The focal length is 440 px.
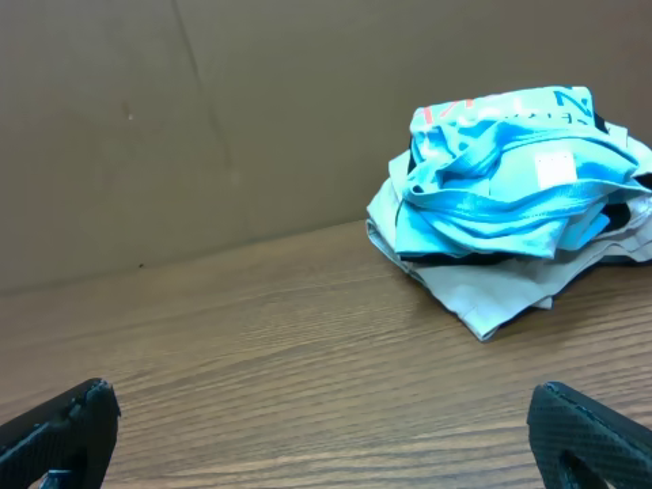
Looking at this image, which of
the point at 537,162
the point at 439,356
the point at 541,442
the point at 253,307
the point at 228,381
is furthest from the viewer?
the point at 253,307

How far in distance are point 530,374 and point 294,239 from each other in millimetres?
378

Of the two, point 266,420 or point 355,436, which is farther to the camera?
point 266,420

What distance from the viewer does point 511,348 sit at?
1.142 ft

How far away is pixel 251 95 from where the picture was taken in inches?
21.53

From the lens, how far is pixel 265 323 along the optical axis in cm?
45.6

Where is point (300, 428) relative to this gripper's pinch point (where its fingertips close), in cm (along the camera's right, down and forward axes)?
(-1.8, 10.1, 22.9)

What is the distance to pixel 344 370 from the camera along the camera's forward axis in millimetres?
370

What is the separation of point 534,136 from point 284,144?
32.3 cm

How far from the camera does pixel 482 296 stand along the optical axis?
37.9 centimetres

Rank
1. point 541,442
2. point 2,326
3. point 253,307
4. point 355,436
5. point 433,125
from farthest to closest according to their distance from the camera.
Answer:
point 2,326 > point 253,307 > point 433,125 > point 355,436 > point 541,442

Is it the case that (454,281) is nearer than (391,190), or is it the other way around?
(454,281)

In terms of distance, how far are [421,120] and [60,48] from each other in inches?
16.69

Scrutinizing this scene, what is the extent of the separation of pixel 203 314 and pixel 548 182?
14.72 inches

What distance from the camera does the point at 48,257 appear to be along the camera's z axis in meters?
0.66

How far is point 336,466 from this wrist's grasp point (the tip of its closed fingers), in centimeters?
22.5

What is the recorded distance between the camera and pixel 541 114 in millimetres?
374

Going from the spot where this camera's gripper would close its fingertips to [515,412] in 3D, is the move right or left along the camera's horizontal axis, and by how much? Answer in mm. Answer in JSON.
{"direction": "right", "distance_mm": 128}

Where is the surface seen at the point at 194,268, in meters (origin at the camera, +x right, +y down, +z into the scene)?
(-0.185, 0.033, 0.618)

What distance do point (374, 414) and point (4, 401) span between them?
379 millimetres

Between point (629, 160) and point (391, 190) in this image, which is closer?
point (629, 160)

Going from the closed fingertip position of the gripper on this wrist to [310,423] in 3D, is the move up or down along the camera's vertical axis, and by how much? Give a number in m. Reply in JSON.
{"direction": "down", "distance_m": 0.098}

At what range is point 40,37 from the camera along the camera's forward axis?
0.50m

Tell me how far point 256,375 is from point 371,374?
103 mm

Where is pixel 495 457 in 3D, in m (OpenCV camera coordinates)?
(0.104, 0.131, 0.270)

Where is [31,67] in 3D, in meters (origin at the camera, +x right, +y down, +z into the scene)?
(-0.349, -0.211, 0.514)

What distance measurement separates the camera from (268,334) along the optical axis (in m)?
0.44
